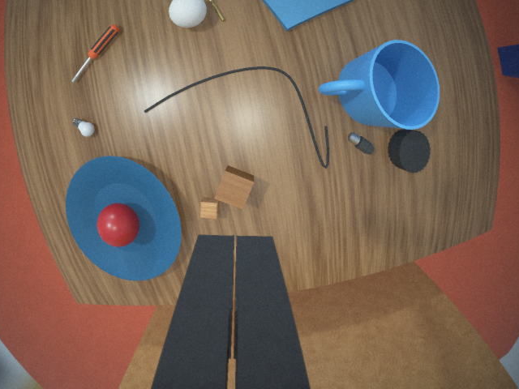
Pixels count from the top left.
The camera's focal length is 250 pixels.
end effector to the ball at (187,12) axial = 17.3 cm
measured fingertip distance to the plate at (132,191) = 25.4 cm
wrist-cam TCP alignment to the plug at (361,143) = right: 14.6 cm; up: 3.2 cm
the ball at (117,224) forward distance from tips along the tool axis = 15.9 cm
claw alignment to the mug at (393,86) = right: 19.7 cm; up: 10.9 cm
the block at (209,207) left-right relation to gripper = left
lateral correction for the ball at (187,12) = left: 5.2 cm
